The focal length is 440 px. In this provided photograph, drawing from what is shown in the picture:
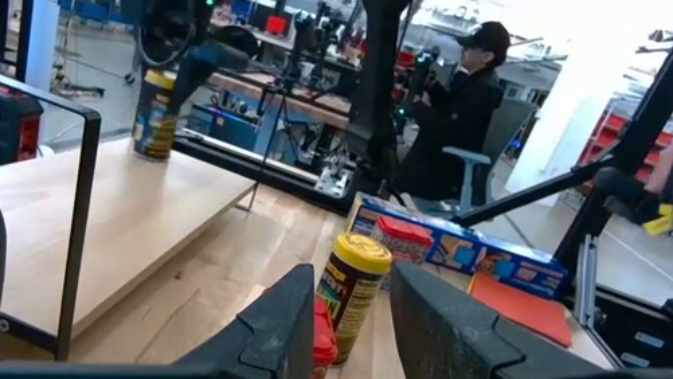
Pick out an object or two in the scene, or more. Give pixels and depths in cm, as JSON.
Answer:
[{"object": "yellow-capped jar", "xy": [355, 293], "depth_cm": 35.3}]

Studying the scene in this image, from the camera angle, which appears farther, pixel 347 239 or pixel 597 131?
pixel 597 131

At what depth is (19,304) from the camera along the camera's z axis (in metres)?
0.255

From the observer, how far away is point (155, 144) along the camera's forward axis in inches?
22.40

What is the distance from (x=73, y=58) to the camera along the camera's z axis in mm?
3256

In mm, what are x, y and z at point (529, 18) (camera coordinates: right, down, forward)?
(1722, -1529, 4053)

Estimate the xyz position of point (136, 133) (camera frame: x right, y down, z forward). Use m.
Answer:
(-0.267, -0.074, 0.565)

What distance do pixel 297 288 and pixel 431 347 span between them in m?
0.027

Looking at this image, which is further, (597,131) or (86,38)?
(597,131)

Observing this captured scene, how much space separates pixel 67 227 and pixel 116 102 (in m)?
3.265

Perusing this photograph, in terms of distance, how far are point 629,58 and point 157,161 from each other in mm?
4468

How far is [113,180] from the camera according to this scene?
46.8 cm

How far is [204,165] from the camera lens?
61.9 cm

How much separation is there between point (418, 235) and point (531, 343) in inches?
20.50

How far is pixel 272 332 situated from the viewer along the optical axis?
0.067 meters

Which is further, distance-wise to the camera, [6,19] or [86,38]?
[86,38]

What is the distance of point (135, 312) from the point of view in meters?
0.355

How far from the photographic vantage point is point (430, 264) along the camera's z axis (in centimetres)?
67.5
